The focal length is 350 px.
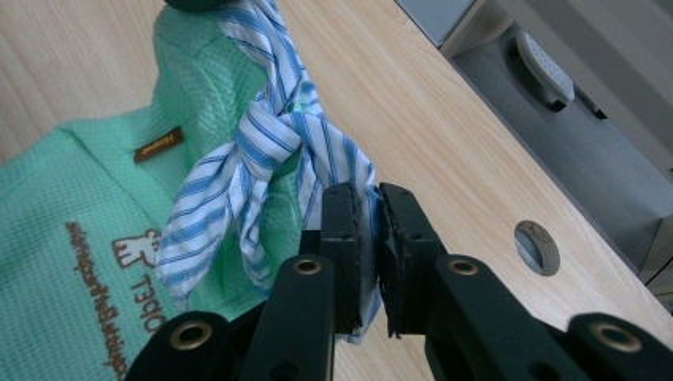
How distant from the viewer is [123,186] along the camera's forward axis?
0.19 m

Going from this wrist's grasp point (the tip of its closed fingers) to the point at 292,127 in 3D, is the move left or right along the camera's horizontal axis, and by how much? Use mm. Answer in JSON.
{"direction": "left", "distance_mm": 21}

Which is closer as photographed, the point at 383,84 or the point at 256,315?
the point at 256,315

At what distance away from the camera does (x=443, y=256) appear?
0.235ft

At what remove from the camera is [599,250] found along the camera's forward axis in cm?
31.6

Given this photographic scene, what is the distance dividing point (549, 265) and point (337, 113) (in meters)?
0.22

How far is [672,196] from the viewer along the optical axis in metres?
1.51

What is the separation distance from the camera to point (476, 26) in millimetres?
1269

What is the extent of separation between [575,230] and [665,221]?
1.54 m

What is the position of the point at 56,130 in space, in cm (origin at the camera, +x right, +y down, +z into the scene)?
(-15.4, -3.3, 18.8)

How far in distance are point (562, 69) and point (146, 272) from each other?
1.27m

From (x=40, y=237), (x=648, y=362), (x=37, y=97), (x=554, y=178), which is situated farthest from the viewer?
(x=554, y=178)

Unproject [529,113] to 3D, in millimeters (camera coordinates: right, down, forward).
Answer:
(783, -310, 1389)

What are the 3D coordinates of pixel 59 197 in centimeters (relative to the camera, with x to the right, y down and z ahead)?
(-14.1, 0.4, 17.4)

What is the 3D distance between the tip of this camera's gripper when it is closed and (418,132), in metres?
0.20

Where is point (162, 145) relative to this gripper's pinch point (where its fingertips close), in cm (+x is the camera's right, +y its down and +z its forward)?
(-10.9, -3.3, 8.7)

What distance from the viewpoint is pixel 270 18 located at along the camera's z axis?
102mm

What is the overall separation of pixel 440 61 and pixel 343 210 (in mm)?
331

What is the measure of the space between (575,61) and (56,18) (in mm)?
1249

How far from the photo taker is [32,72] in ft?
0.66

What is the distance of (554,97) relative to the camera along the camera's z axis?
147.9 centimetres

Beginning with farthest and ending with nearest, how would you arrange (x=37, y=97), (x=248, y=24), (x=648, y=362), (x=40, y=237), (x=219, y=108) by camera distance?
(x=37, y=97) → (x=40, y=237) → (x=219, y=108) → (x=248, y=24) → (x=648, y=362)

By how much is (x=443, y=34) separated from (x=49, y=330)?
1362 mm

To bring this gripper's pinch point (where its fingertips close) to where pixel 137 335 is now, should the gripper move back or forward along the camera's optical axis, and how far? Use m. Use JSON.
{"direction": "forward", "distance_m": 0.047}

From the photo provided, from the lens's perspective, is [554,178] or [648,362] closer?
[648,362]

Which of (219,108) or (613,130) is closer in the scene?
(219,108)

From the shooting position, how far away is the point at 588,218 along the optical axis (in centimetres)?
122.1
